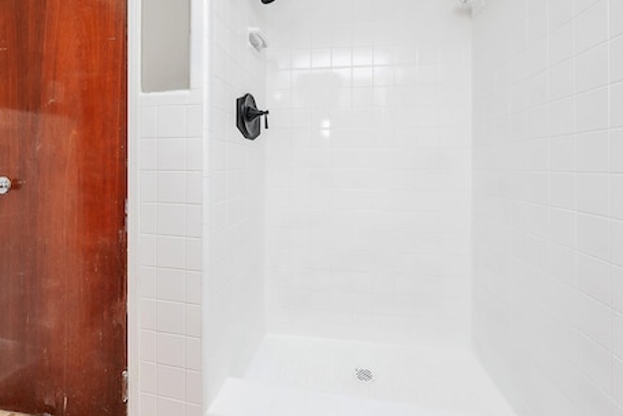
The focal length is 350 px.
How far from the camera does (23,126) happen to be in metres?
1.21

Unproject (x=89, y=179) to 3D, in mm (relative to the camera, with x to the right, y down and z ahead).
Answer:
(-805, -103, 1190)

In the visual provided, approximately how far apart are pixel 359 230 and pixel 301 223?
31cm

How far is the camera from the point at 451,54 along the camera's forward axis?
1772 millimetres

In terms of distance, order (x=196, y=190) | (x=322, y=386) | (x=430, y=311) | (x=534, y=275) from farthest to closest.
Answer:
(x=430, y=311)
(x=322, y=386)
(x=534, y=275)
(x=196, y=190)

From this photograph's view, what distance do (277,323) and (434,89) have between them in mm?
1496

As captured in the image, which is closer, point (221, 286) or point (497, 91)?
point (221, 286)

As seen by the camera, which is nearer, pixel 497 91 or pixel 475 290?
pixel 497 91

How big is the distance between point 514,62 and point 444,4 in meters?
0.60

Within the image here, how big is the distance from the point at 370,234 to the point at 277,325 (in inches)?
28.1

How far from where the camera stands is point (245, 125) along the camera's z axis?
1.42 m

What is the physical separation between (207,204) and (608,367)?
1.16 meters

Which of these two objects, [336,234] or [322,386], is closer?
[322,386]

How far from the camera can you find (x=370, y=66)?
71.2 inches

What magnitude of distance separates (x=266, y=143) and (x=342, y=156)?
422 millimetres

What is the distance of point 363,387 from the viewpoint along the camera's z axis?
1.64m

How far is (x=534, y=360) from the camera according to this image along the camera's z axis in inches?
52.8

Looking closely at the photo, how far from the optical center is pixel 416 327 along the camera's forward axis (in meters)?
1.93

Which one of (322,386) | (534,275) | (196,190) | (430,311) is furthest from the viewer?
(430,311)

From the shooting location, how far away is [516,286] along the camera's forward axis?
4.71ft

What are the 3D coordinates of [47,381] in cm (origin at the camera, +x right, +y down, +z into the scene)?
(-100, 65, 129)

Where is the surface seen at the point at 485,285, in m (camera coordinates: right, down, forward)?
(0.78, 0.34, 1.72)

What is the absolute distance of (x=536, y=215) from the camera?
4.22 feet
